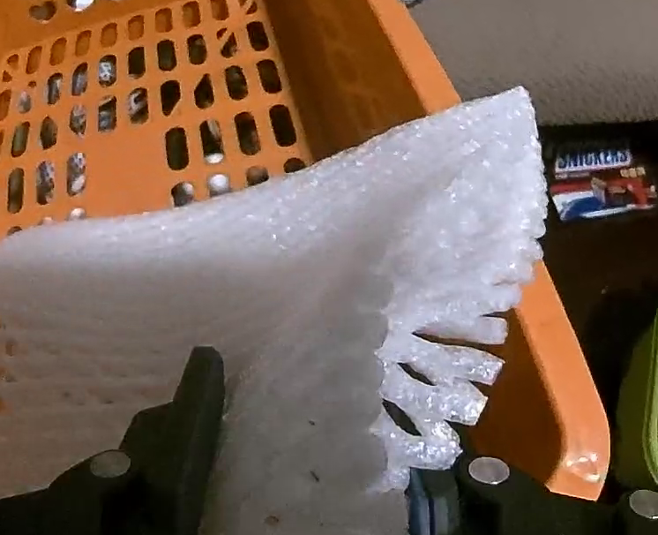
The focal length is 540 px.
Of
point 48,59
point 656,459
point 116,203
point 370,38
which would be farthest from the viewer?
point 656,459

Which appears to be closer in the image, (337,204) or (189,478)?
(189,478)

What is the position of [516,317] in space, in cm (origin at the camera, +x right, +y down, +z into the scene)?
(4.0, 1.1, 11.1)

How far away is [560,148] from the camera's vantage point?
82.6cm

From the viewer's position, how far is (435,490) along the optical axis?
0.078 meters

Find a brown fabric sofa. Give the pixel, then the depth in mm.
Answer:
[558,26], 435 mm

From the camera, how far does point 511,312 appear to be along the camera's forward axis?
11.2cm

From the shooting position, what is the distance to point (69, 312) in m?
0.133

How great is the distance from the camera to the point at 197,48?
27.5 centimetres

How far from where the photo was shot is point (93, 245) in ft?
0.439

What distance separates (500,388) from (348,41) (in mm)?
129

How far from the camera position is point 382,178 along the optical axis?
122mm

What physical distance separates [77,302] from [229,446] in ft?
0.233

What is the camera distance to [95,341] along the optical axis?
132 mm

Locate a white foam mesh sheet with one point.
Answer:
(294, 309)

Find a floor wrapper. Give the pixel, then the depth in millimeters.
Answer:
(598, 178), 808 millimeters

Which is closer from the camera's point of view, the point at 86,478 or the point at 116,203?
the point at 86,478

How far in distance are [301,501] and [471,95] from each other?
0.418 metres

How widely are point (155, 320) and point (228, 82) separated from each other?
0.168 m

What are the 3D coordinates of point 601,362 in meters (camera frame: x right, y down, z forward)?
(0.376, 0.136, 0.676)
